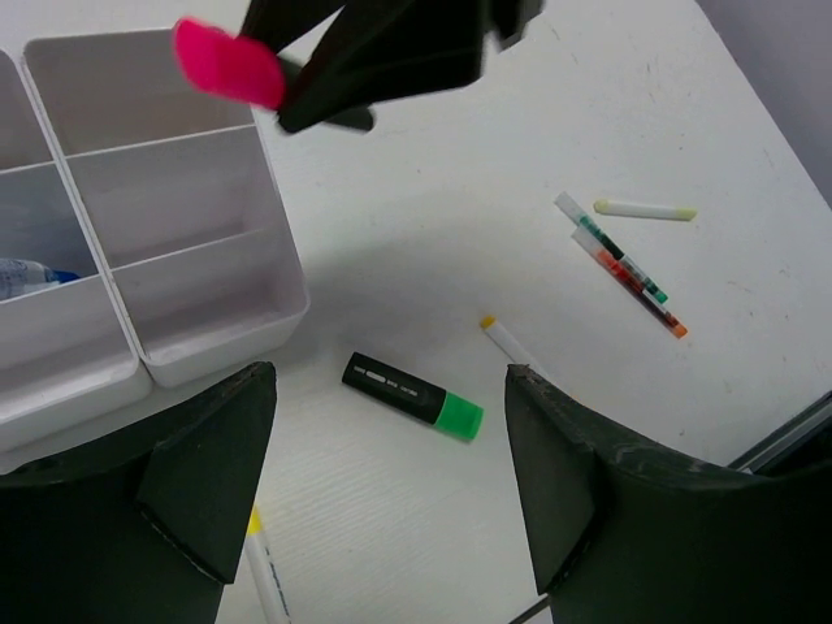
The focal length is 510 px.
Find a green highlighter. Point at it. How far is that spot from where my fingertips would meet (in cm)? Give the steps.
Where the fingertips would meet: pixel (387, 374), depth ≈ 14.9 cm
Green highlighter: pixel (425, 402), depth ≈ 36.1 cm
Forward = object depth - fingertip depth = 36.1 - 14.9 = 21.2 cm
Right of the fingertips ≈ 1.9 cm
Down from the fingertips ≈ 4.3 cm
Distance = √(forward² + right² + down²) = √(21.2² + 1.9² + 4.3²) = 21.7 cm
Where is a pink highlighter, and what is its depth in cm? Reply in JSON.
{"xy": [235, 68], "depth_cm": 16.8}
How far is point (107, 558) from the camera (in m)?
0.07
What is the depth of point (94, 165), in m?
0.25
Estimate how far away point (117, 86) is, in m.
0.27
